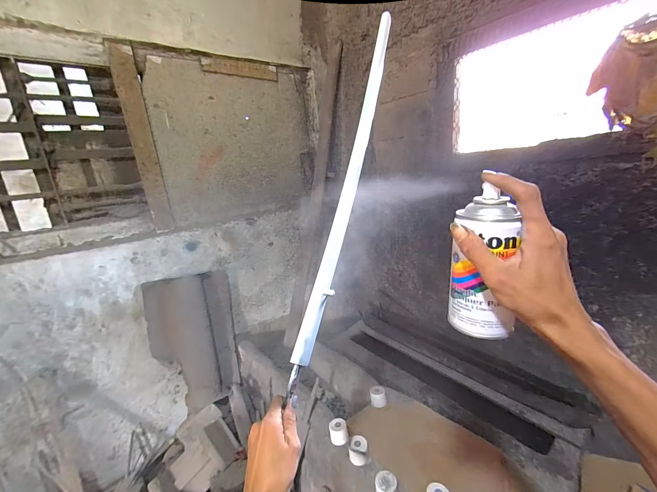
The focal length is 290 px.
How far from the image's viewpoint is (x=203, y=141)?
154.7 centimetres

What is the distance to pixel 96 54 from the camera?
1297mm

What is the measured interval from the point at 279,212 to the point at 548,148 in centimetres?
140.9

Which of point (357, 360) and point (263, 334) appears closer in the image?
point (357, 360)

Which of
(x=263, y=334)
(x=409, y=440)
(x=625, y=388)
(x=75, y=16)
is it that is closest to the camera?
(x=625, y=388)

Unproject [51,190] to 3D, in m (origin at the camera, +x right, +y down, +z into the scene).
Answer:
(-1.201, -0.241, 1.271)

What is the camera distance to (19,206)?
126.9cm

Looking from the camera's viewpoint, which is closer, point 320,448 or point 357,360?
point 320,448

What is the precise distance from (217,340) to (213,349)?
0.198ft

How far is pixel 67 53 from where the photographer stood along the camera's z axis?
1.242 meters

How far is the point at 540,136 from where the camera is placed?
3.747ft

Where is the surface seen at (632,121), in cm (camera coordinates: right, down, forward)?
(99.1, -40.8, 93.0)

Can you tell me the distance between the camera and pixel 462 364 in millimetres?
1518

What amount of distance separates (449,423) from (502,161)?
1112 mm

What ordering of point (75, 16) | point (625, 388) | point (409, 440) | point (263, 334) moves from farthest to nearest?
point (263, 334) > point (75, 16) > point (409, 440) > point (625, 388)

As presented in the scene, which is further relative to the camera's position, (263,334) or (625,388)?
(263,334)

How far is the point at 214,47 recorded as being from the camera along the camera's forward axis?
1.526 m

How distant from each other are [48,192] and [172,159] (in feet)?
1.689

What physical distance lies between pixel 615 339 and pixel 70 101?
8.234ft

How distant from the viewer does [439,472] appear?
0.892m

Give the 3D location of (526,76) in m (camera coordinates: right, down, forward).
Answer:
(0.802, -0.689, 1.159)

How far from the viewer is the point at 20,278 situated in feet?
3.879

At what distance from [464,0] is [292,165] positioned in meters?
1.197
